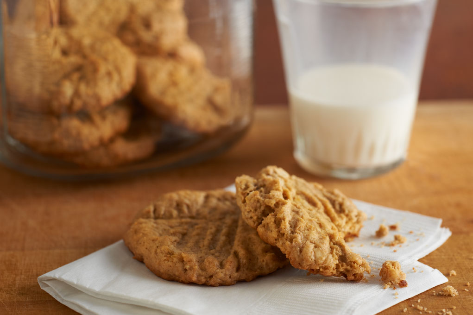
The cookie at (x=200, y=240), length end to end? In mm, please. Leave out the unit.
68
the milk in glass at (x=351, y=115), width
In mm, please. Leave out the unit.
67
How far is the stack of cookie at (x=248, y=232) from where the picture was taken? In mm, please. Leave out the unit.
381
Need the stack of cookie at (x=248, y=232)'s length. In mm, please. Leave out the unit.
101
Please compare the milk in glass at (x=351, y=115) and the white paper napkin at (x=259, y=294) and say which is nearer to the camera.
white paper napkin
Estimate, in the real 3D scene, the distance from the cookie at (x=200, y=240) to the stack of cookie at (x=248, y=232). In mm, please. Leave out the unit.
21
